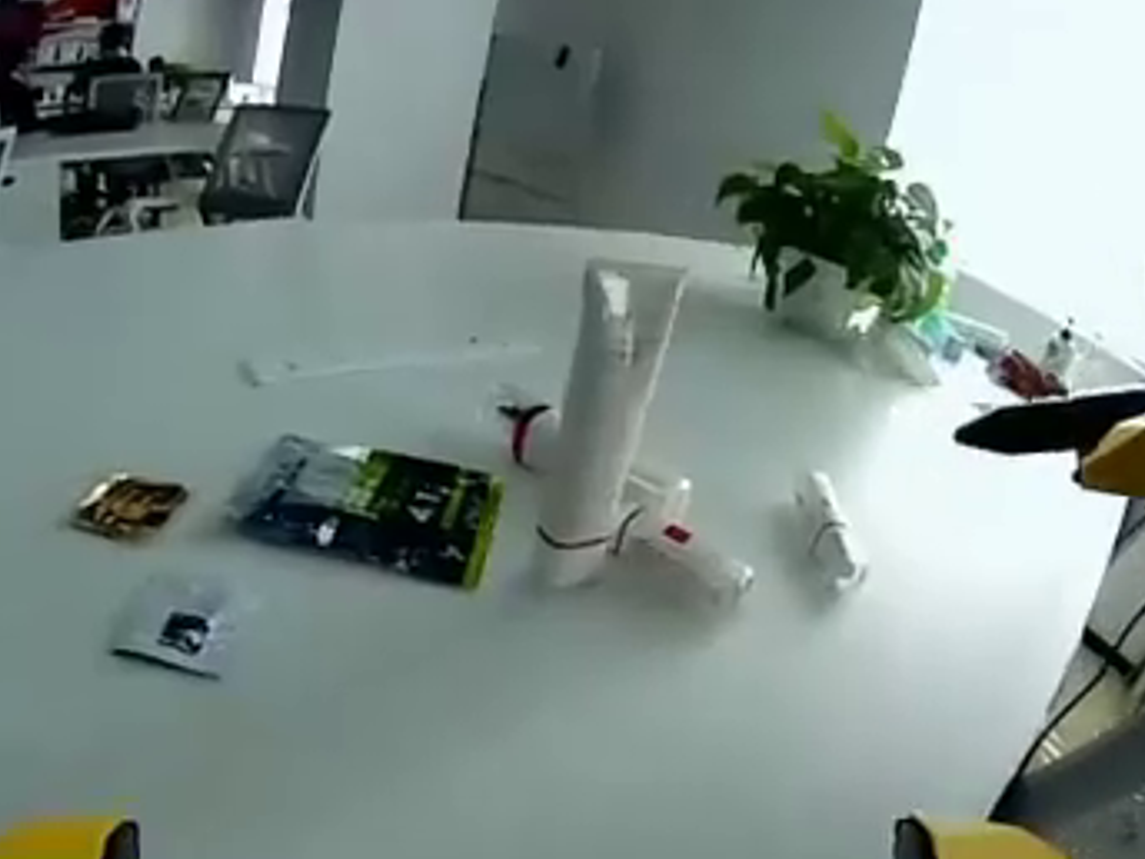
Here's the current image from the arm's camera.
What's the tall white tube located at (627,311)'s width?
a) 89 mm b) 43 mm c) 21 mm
b
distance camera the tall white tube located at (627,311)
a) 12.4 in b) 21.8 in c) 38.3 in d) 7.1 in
a
